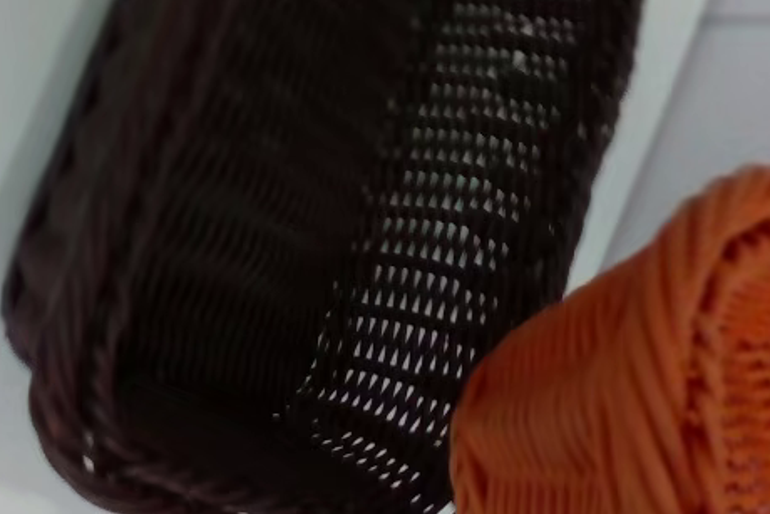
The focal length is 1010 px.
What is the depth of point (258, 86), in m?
0.384
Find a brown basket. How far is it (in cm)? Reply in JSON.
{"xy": [318, 183], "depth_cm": 41.5}
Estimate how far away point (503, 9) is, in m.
0.432
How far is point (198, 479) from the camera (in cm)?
25.9
